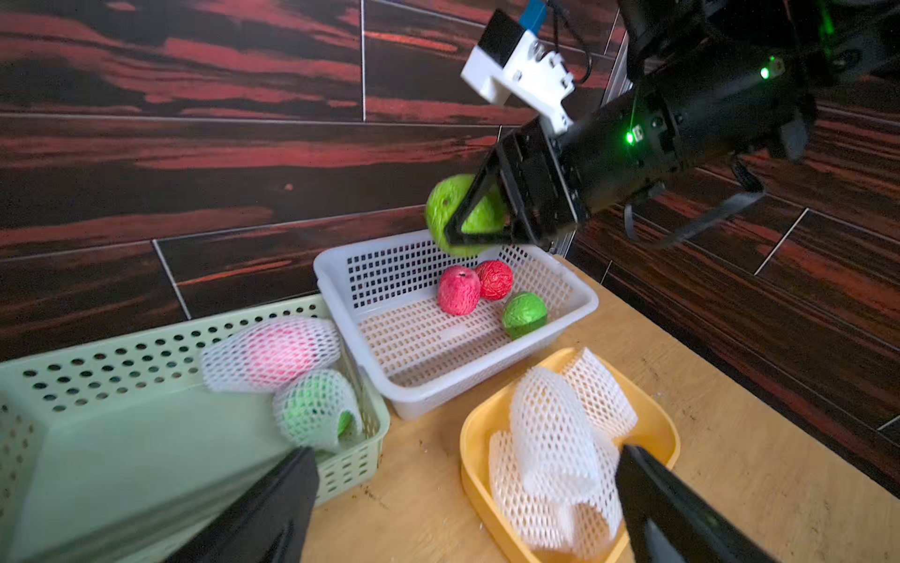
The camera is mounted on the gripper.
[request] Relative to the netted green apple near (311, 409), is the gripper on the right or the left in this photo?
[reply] right
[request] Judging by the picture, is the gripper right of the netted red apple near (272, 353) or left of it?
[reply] right
